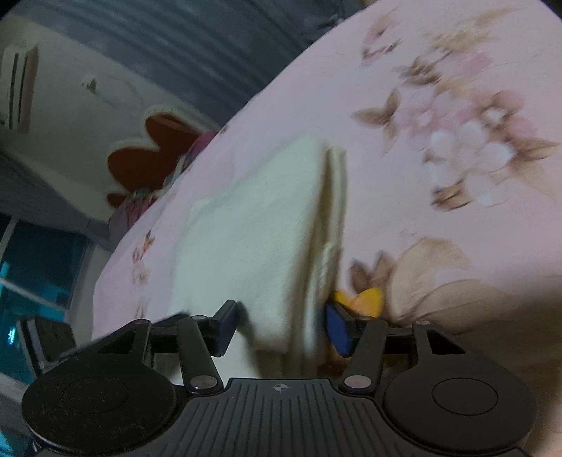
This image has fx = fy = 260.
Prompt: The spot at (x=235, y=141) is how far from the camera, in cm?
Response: about 37.7 cm

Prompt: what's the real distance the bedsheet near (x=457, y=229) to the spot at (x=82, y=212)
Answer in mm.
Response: about 2692 mm

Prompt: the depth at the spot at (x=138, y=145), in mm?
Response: about 1653 mm

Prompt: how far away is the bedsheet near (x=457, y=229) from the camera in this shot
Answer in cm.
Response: about 11.6 cm

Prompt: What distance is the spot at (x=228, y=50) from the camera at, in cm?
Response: about 110.4 cm

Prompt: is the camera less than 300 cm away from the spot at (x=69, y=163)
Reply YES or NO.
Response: YES

